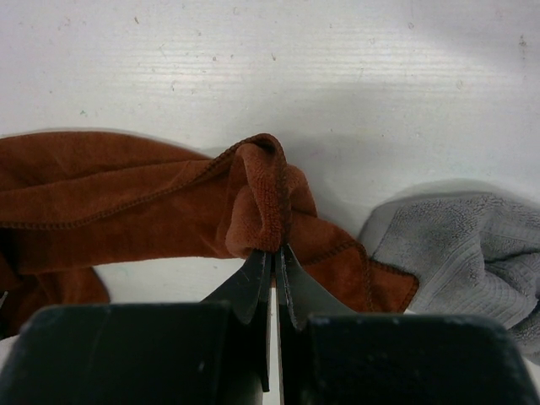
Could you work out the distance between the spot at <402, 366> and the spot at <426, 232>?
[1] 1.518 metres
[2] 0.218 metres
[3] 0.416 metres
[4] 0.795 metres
2
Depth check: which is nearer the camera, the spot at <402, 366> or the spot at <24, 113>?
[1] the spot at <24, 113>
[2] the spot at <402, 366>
2
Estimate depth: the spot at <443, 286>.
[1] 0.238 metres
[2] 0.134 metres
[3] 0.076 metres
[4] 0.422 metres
1
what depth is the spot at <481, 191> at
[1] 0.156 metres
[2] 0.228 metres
2
